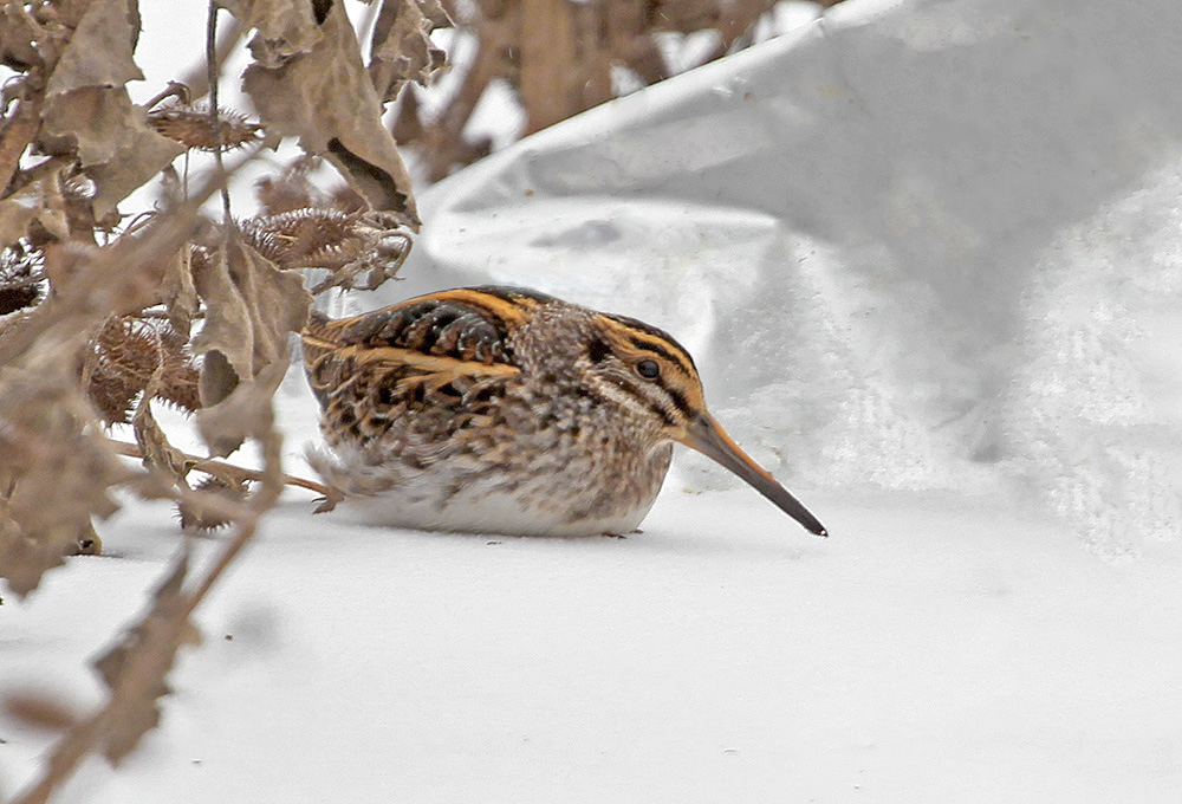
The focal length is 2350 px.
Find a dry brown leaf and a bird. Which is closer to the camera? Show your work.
Dry brown leaf: at (242, 339), depth ≈ 48.0 cm
Bird: at (510, 416), depth ≈ 59.8 cm
Compare the depths: 48.0 < 59.8
Closer to the camera: dry brown leaf
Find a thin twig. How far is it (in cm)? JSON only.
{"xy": [232, 469], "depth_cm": 58.2}
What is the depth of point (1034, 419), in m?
0.654
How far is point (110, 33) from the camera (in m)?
0.467
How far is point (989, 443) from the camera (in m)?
0.660
